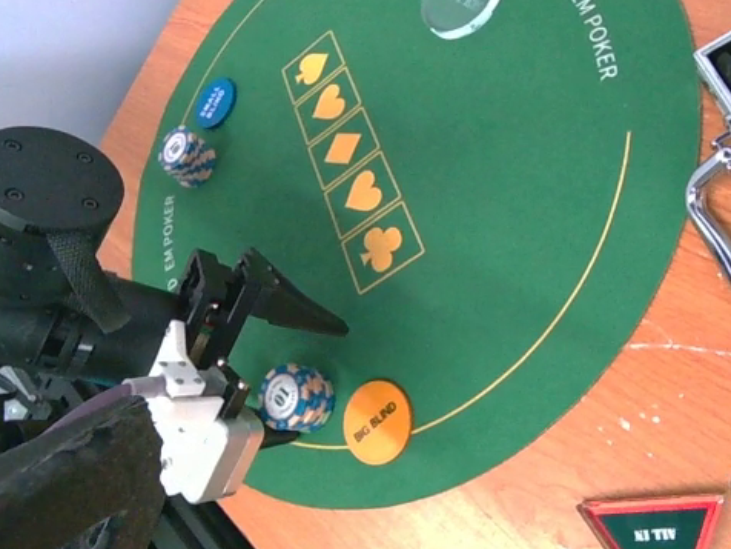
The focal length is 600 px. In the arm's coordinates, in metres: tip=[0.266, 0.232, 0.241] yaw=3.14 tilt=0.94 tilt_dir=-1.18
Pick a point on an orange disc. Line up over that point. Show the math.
Orange disc: at (378, 408)
Where the gripper would land: (684, 446)
Gap right in the picture: about -0.173 m
Gap up in the picture: about 0.025 m
Picture right, in the arm's axes = (cos(yaw), sin(yaw)) = (cos(3.14), sin(3.14)) = (-1.000, 0.002)
Picture up, in the arm's axes = (-sin(yaw), cos(yaw)) = (-0.002, -1.000)
Move = gap right * picture right + gap up * picture up = -0.173 * (-1.000, 0.002) + 0.025 * (-0.002, -1.000) = (0.173, -0.025) m
Target = tip + move = (0.266, 0.232) + (0.173, -0.025) = (0.439, 0.207) m
Length of the move = sqrt(0.173^2 + (-0.025)^2) = 0.175 m
Lined up to begin with (within 0.02 m)? 0.175 >= 0.02, so no
